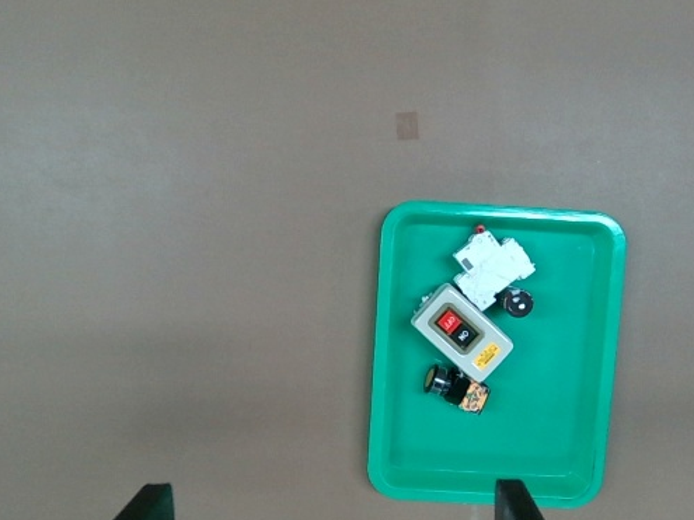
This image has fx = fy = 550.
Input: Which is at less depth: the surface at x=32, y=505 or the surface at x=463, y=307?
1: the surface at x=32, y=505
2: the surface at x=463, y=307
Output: 2
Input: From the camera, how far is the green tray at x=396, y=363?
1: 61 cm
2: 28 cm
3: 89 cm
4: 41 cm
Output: 1
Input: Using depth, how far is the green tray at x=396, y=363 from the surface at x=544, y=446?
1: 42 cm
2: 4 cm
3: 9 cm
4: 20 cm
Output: 4
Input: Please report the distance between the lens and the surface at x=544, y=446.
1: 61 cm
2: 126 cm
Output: 1
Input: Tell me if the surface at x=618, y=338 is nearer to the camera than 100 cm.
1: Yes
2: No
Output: 1
